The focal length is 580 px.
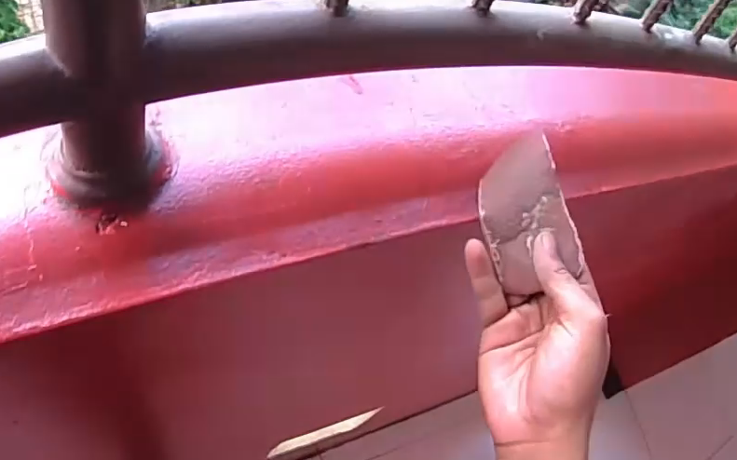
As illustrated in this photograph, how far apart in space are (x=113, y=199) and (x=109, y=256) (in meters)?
0.031

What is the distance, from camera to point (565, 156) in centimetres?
43.9

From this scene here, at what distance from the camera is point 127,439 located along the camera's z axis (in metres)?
1.104

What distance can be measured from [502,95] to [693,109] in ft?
1.049

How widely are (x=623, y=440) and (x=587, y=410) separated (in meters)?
1.851

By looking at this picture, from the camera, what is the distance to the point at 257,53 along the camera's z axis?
0.871ft

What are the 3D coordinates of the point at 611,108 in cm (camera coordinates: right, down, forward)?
(23.5, -12.2, 50.8)

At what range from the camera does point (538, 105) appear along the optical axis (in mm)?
464

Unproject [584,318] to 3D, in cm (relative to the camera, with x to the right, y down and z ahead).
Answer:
(11.7, 4.2, 29.1)

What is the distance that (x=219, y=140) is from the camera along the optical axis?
331mm

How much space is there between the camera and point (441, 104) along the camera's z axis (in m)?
0.411

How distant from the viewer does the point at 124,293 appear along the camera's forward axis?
0.260 metres

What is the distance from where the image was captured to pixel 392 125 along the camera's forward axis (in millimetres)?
382

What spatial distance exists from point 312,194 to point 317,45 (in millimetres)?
88

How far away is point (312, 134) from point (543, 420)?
0.215m

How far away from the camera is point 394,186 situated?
0.354 meters

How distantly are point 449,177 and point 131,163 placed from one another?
19.9 cm

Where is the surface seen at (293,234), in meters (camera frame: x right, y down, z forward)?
(-0.041, 0.003, 0.312)
